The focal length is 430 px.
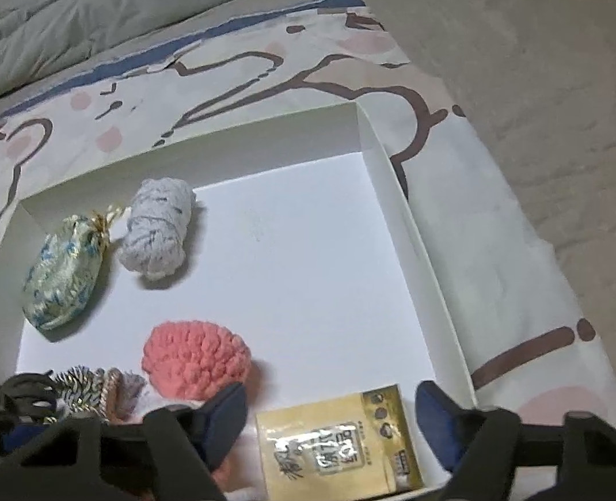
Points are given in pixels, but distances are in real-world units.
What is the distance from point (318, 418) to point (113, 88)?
0.50 m

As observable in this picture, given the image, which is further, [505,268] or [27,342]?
[27,342]

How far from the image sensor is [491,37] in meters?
0.48

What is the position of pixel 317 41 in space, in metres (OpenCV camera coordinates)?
(0.008, -0.251, 0.471)

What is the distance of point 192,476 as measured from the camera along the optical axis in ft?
0.21

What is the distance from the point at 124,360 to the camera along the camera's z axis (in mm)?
267

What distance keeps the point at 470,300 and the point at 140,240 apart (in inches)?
8.54

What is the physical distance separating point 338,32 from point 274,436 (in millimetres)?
459

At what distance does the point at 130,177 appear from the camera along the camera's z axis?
337mm

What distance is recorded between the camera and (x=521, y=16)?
1.691 feet

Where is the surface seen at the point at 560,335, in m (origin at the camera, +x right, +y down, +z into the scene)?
(0.143, 0.046, 0.210)

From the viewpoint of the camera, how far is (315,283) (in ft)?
0.93

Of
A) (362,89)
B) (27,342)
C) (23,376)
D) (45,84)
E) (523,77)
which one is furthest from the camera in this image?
(45,84)

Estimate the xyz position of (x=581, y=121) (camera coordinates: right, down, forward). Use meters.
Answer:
(0.284, -0.143, 0.371)

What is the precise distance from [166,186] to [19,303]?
6.56 inches

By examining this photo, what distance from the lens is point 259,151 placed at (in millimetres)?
342

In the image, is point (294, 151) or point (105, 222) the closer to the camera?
point (105, 222)

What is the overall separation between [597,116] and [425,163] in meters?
0.24

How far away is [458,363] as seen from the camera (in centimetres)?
18.6

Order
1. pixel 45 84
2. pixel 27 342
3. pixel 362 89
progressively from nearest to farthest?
pixel 27 342, pixel 362 89, pixel 45 84

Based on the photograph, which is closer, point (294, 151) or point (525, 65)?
point (294, 151)

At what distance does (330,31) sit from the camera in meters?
0.48

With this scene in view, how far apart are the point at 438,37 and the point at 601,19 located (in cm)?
32.5
